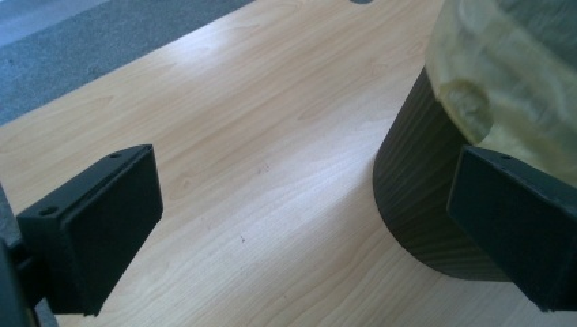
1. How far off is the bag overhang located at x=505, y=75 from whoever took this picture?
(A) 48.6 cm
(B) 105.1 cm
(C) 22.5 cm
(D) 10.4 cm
D
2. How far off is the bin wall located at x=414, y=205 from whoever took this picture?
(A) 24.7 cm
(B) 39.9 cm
A
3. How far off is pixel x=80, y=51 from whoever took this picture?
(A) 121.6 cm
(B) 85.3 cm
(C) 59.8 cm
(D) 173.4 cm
A
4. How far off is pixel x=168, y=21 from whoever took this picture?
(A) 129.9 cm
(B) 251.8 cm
A
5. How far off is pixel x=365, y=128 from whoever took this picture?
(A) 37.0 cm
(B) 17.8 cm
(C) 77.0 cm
A
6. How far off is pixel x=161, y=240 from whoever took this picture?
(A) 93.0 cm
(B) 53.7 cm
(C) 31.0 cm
C
